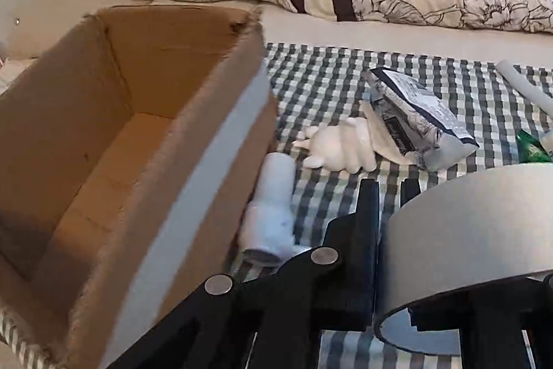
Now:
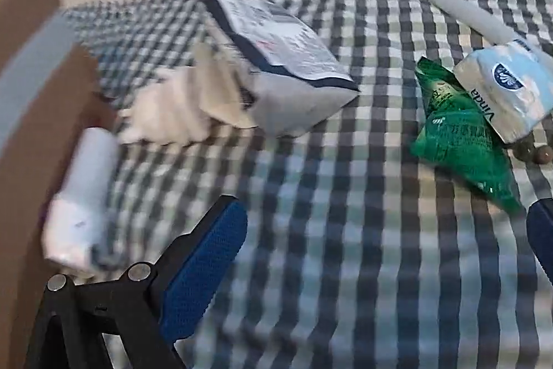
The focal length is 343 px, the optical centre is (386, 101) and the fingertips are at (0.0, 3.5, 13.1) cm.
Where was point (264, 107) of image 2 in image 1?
[436, 154]
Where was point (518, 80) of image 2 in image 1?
out of view
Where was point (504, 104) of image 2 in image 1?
out of view
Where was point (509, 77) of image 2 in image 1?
out of view
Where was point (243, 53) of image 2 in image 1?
[426, 119]
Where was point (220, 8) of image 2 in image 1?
[390, 80]
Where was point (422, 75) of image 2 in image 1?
[520, 139]
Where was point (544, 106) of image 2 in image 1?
out of view
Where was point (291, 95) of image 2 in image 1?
[452, 148]
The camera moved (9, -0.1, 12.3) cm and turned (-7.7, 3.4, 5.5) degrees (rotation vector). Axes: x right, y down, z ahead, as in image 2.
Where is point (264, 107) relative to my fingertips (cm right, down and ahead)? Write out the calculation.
Match in image 1: (436, 154)
Lens distortion: small
With the camera's turn undone = (436, 154) rotated by (7.7, -3.4, -5.5) degrees = (418, 103)
Parallax in x = 418 − 264 = 154 px
Pixels from centre = 418 − 386 = 32 px
Depth = (focal length × move right − pixels from centre × move ahead) ÷ parallax = (343 × 9 − 32 × 12.3) ÷ 154 = (3087 − 393.6) ÷ 154 = 2693.4 ÷ 154 = 17.5 cm
Right of the camera ≈ -6.6 cm
Down from the camera ≈ 0.3 cm
Offset = (right, down, depth) − fingertips = (-6.6, 0.3, 17.5) − (0.0, 3.5, 13.1) = (-6.6, -3.2, 4.4) cm
Between the fingers? no
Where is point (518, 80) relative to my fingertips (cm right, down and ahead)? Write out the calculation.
Match in image 1: out of view, so can't triangulate
Depth ≈ 16.7 cm
Right of the camera ≈ 6.8 cm
Down from the camera ≈ -1.1 cm
Offset = (right, down, depth) − fingertips = (6.8, -1.1, 16.7) − (0.0, 3.5, 13.1) = (6.8, -4.6, 3.6) cm
Between the fingers? no
